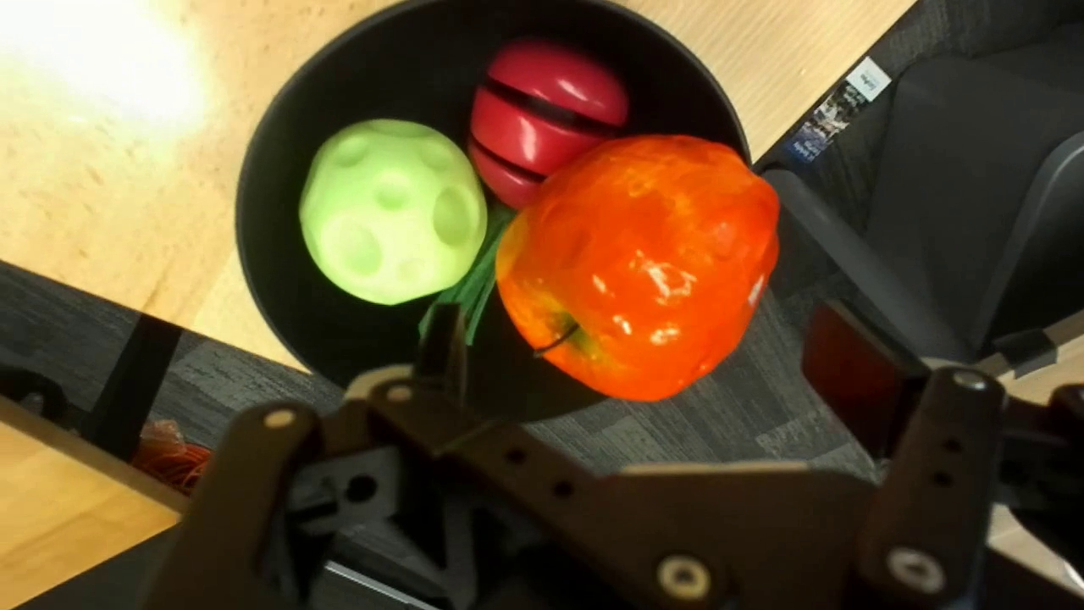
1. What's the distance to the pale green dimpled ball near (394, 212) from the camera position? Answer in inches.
9.0 in
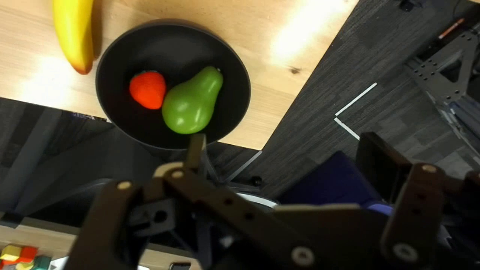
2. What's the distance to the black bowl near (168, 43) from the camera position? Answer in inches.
13.8 in
